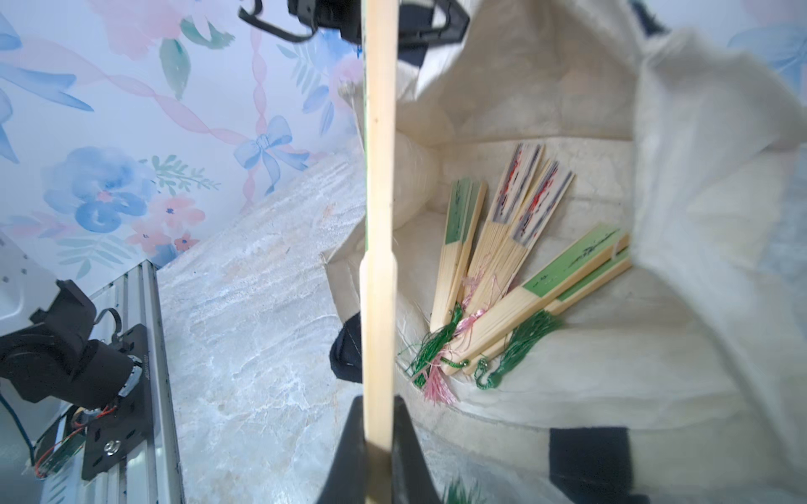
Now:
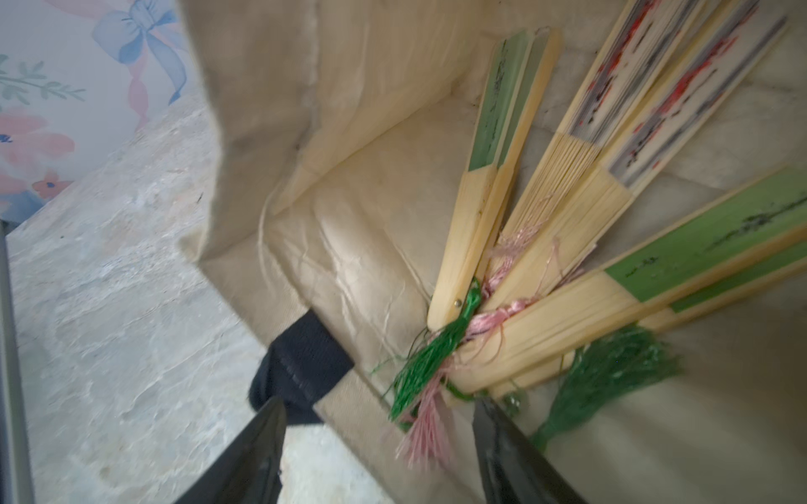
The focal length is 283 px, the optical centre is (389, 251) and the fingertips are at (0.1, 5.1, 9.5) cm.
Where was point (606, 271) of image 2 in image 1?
[523, 286]
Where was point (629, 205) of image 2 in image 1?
[527, 254]
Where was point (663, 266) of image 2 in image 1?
[550, 279]
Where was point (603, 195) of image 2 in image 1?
[512, 250]
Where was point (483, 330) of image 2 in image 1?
[462, 329]
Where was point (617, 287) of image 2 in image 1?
[528, 292]
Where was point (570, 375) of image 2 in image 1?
[510, 342]
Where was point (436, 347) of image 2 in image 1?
[439, 337]
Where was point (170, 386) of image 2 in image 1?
[265, 358]
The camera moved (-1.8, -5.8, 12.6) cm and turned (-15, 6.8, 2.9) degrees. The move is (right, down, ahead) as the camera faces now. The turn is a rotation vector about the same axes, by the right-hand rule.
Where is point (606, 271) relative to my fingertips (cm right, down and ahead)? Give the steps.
In image 1: (523, 286)
Lens distortion: small
With the camera's turn undone = (523, 286) rotated by (15, -6.8, -2.9) degrees = (484, 206)
Parallax in x = 484 − 606 = -122 px
Pixels from centre = 484 − 389 = 95 px
Depth = (focal length × move right − pixels from centre × move ahead) ÷ parallax = (283 × (-1.8) − 95 × 12.6) ÷ (-122) = (-509.4 − 1197) ÷ (-122) = -1706.4 ÷ (-122) = 14.0 cm
Right of the camera = (x − centre x) × depth ÷ focal length = (606 − 389) × 14.0 ÷ 283 = 10.7 cm
Down from the camera = (y − centre y) × depth ÷ focal length = (271 − 251) × 14.0 ÷ 283 = 1.0 cm
From the fingertips = (right, down, depth) − fingertips = (10.7, 1.0, 14.0) − (0.1, 5.1, 9.5) = (10.6, -4.1, 4.5) cm
Would the fingertips close on that exact spot? no
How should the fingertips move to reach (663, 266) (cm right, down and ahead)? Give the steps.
In image 1: (550, 279)
Lens distortion: small
With the camera's turn undone = (550, 279) rotated by (15, -6.8, -2.9) degrees = (509, 198)
Parallax in x = 509 − 663 = -154 px
Pixels from centre = 509 − 389 = 120 px
Depth = (focal length × move right − pixels from centre × move ahead) ÷ parallax = (283 × (-1.8) − 120 × 12.6) ÷ (-154) = (-509.4 − 1512) ÷ (-154) = -2021.4 ÷ (-154) = 13.1 cm
Right of the camera = (x − centre x) × depth ÷ focal length = (663 − 389) × 13.1 ÷ 283 = 12.7 cm
Down from the camera = (y − centre y) × depth ÷ focal length = (266 − 251) × 13.1 ÷ 283 = 0.7 cm
From the fingertips = (right, down, depth) − fingertips = (12.7, 0.7, 13.1) − (0.1, 5.1, 9.5) = (12.6, -4.4, 3.6) cm
Would the fingertips close on that exact spot? no
